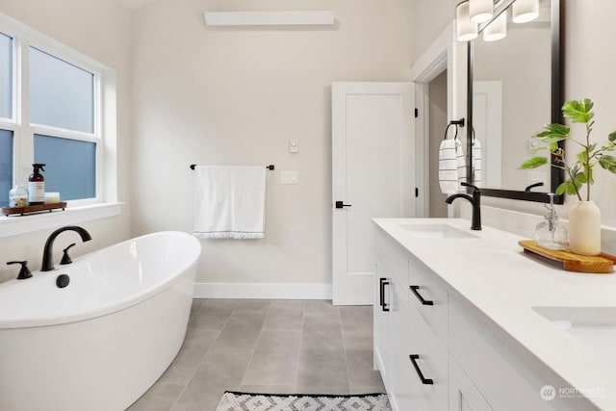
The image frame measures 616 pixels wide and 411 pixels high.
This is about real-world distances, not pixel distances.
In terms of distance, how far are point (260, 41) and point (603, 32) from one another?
259 cm

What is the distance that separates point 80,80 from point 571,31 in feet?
10.5

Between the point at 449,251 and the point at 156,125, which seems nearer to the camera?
the point at 449,251

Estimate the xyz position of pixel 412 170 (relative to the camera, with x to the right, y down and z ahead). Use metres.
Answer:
(0.96, -0.32, 2.81)

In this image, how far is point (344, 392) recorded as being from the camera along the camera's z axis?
1.67 metres

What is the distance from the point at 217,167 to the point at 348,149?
1.25 meters

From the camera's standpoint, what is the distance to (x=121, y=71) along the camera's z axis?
285 cm

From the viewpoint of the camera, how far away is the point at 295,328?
2.39 metres

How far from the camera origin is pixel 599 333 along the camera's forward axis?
2.01 feet

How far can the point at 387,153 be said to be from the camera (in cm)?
284

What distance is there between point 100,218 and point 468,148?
9.43ft

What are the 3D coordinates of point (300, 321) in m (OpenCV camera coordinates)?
(-0.06, 0.95, 2.50)

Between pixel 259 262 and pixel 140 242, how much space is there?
1061 millimetres

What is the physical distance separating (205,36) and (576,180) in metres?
3.10

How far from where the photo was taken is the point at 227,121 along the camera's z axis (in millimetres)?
2975

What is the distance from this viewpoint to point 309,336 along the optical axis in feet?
7.43

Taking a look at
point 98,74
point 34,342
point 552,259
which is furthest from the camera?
point 98,74

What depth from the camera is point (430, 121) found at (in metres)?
2.91

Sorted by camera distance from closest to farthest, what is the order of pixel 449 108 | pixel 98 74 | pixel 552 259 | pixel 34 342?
pixel 552 259
pixel 34 342
pixel 449 108
pixel 98 74

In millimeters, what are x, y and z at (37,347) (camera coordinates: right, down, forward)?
(-1063, 559, 1200)

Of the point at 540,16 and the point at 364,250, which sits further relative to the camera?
the point at 364,250

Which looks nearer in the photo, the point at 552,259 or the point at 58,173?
the point at 552,259

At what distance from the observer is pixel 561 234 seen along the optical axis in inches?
40.8
